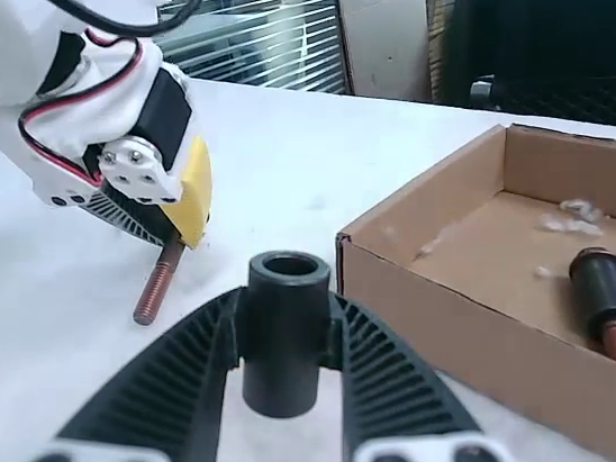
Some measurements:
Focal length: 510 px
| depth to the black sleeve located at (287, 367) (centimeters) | 12.0 |
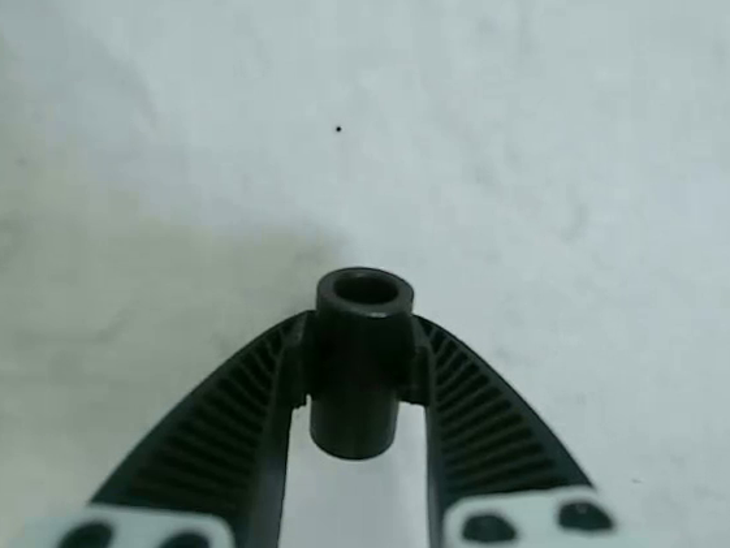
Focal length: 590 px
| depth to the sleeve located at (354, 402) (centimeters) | 12.2 |
